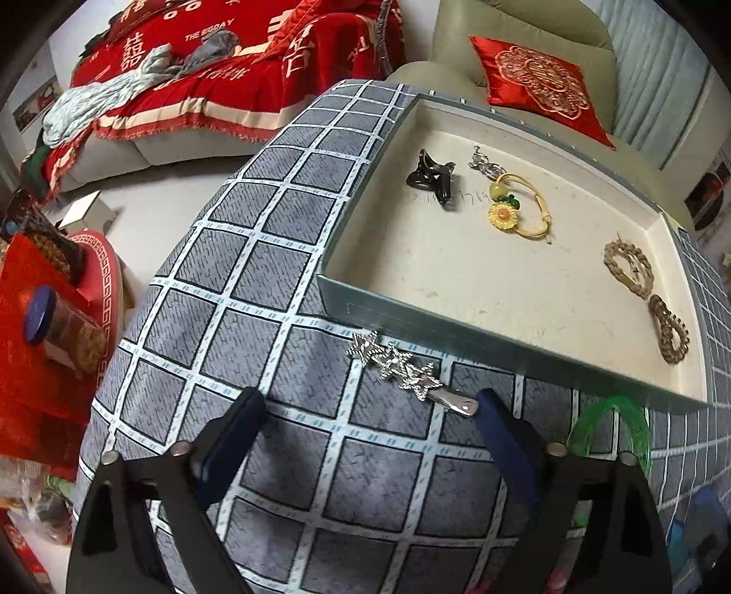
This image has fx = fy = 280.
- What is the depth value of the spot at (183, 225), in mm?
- about 881 millimetres
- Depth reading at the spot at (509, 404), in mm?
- about 115 millimetres
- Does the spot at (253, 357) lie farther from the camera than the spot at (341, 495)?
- yes
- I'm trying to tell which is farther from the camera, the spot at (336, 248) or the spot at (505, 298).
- the spot at (505, 298)
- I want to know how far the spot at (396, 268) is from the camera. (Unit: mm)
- about 141 millimetres
